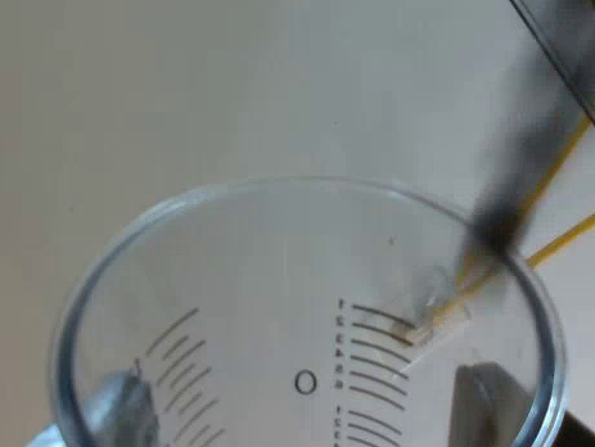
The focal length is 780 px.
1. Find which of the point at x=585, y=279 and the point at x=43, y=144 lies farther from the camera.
the point at x=585, y=279
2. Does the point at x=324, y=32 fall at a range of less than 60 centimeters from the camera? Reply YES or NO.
NO.
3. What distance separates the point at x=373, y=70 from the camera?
Depth: 80.3 centimeters.
